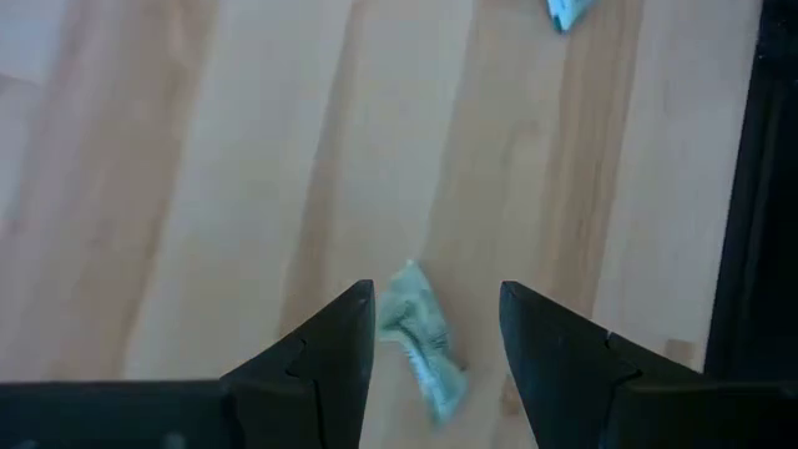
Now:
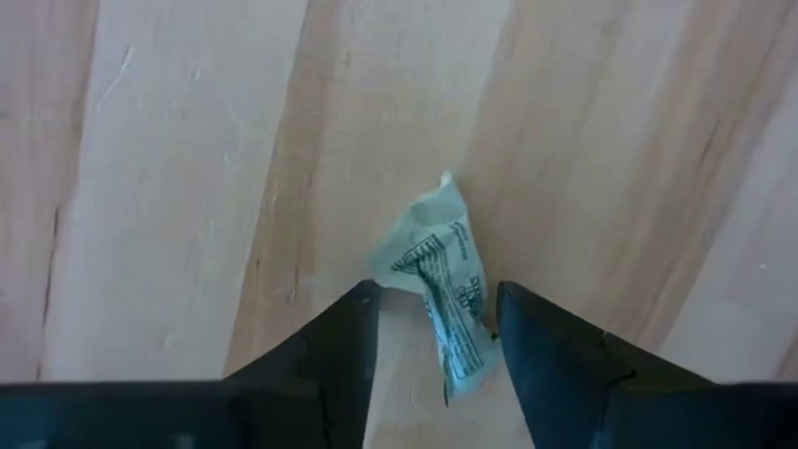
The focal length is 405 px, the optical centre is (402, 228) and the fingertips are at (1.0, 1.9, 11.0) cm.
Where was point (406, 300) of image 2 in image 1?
[393, 352]
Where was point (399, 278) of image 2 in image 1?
[387, 334]
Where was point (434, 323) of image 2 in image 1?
[416, 365]
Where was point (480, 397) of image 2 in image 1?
[456, 419]
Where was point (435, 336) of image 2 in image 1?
[416, 376]
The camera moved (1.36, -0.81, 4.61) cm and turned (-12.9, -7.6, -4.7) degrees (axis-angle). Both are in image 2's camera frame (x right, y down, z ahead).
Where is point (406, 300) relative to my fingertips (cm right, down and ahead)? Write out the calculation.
Match in image 1: (393, 352)
Lens distortion: small
Without the rotation = (393, 352) rotated by (12.9, 7.6, 4.7) degrees = (440, 259)
Parallax in y = 259 − 300 = -41 px
Pixels from centre = 259 − 228 = 31 px
Depth = (focal length × move down − pixels from centre × move ahead) / parallax = (405 × (-0.81) − 31 × 4.61) / (-41) = (-328.05 − 142.91) / (-41) = -470.96 / (-41) = 11.5 cm
Right of the camera = (x − centre x) × depth / focal length = (406 − 402) × 11.5 / 405 = 0.1 cm
Down from the camera = (y − centre y) × depth / focal length = (300 − 228) × 11.5 / 405 = 2.0 cm
From the fingertips = (right, down, depth) − fingertips = (0.1, 2.0, 11.5) − (1.0, 1.9, 11.0) = (-0.9, 0.1, 0.5) cm
Would the fingertips close on that exact spot? yes
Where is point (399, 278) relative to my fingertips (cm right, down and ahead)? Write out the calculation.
Match in image 1: (387, 334)
Lens distortion: small
Without the rotation = (387, 334) rotated by (12.9, 7.6, 4.7) degrees = (436, 241)
Parallax in x = 436 − 399 = 37 px
Pixels from centre = 436 − 402 = 34 px
Depth = (focal length × move right − pixels from centre × move ahead) / parallax = (405 × 1.36 − 34 × 4.61) / 37 = (550.8 − 156.74) / 37 = 394.06 / 37 = 10.7 cm
Right of the camera = (x − centre x) × depth / focal length = (399 − 402) × 10.7 / 405 = -0.1 cm
Down from the camera = (y − centre y) × depth / focal length = (278 − 228) × 10.7 / 405 = 1.3 cm
From the fingertips = (right, down, depth) − fingertips = (-0.1, 1.3, 10.7) − (1.0, 1.9, 11.0) = (-1.1, -0.6, -0.3) cm
Would the fingertips close on that exact spot? yes
